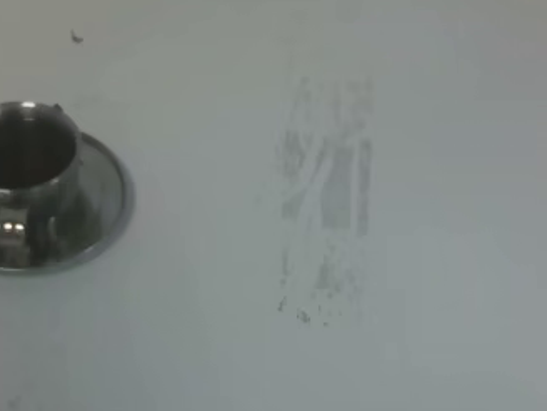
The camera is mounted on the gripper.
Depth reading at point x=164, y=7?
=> Roughly 57.8 centimetres from the viewpoint.
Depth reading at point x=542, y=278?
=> Roughly 45.8 centimetres from the viewpoint.
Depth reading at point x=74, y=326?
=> Roughly 42.2 centimetres from the viewpoint.
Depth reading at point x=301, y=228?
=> Roughly 46.9 centimetres from the viewpoint.
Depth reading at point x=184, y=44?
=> Roughly 55.7 centimetres from the viewpoint.
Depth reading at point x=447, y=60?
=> Roughly 56.0 centimetres from the viewpoint.
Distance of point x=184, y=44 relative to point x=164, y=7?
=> Around 3.5 centimetres, point to point.
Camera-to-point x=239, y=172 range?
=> 49.1 centimetres or so.
